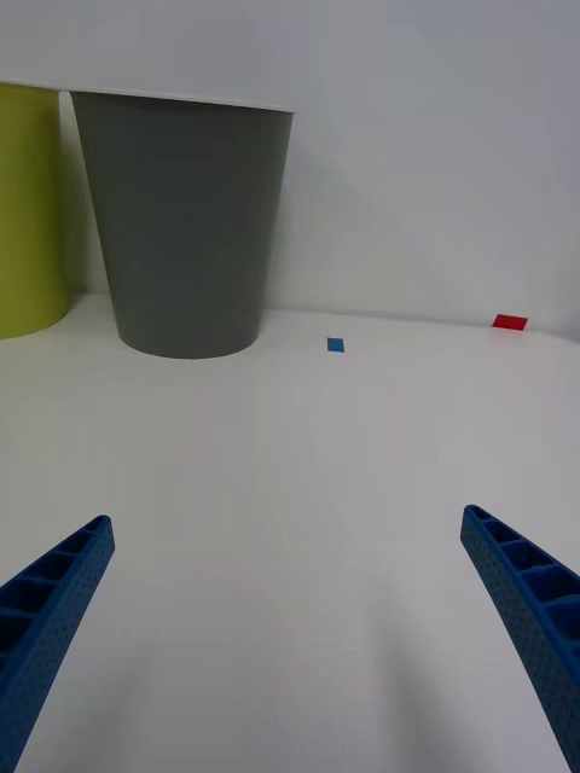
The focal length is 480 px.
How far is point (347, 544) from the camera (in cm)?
28.0
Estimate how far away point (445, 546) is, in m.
0.279
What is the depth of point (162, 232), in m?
0.420
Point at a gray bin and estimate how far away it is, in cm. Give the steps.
Pixel: (186, 224)
Opposite edges: (158, 356), (182, 101)
Size in the image = √((182 − 158)² + (356 − 101)²) = 256 px
Actual size ≈ 23.2 cm
Distance = focal length × actual size / size in the image = 480 × 23.2 / 256 = 43.5 cm
